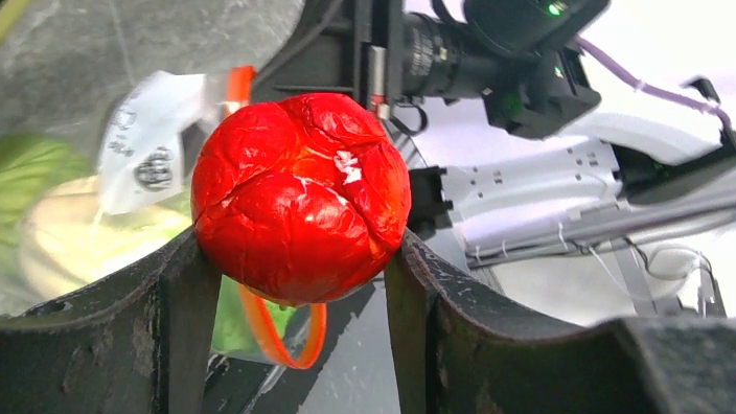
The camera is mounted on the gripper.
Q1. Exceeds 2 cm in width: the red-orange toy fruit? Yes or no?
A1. Yes.

